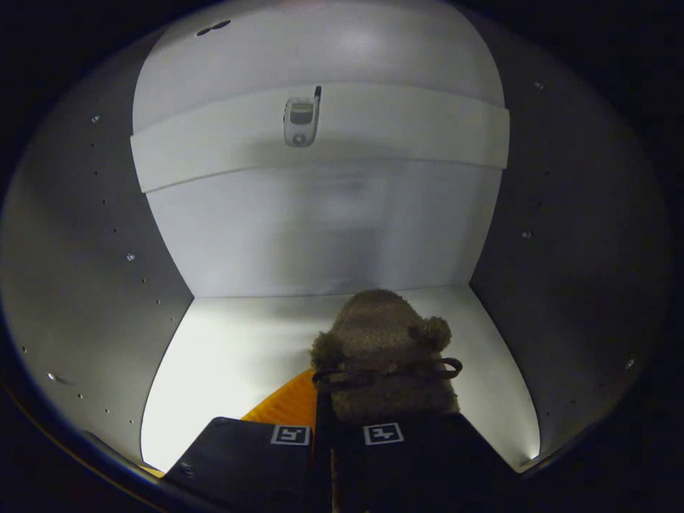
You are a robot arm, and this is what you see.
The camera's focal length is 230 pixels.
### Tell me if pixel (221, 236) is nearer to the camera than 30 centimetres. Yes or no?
yes

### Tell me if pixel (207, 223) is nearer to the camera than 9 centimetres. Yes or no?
no

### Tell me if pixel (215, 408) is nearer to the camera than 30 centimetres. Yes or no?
yes

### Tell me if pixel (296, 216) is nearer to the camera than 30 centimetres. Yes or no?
yes

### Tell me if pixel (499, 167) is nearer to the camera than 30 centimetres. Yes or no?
yes

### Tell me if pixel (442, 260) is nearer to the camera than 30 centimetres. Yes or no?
yes

